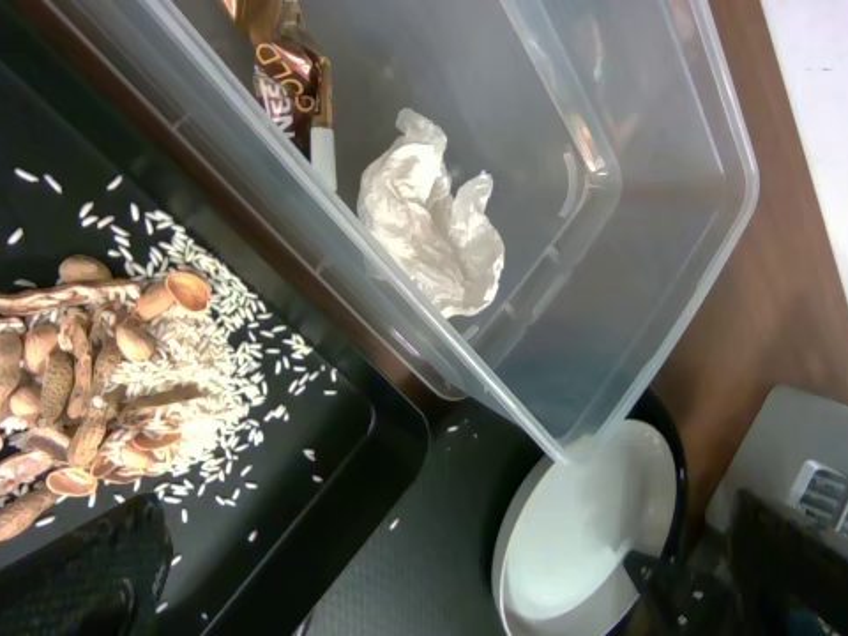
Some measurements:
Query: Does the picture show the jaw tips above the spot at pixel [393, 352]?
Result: no
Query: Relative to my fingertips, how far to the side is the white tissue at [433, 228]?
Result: left by 8 millimetres
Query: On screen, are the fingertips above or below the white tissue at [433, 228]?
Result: below
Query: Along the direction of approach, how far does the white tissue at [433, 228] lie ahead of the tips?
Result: 174 millimetres
